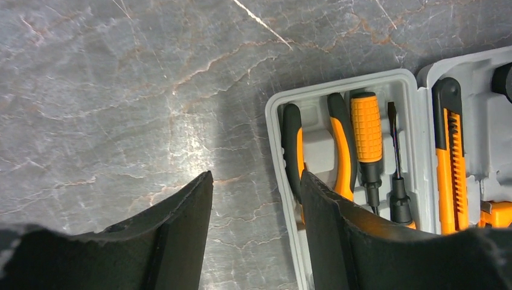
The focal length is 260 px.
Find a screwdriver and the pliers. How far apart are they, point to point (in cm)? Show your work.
Screwdriver: pixel (365, 113), depth ≈ 20.3 cm
Pliers: pixel (343, 136), depth ≈ 20.5 cm
Offset in the image plane ≈ 2.4 cm
Depth offset = 20.5 - 20.3 = 0.2 cm
Total distance = sqrt(offset in the image plane^2 + depth offset^2) = sqrt(2.4^2 + 0.2^2) = 2.4 cm
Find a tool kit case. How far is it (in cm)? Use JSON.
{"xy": [402, 89], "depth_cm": 20.5}
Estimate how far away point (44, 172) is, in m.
0.216
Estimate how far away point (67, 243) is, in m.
0.039
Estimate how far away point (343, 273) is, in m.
0.074
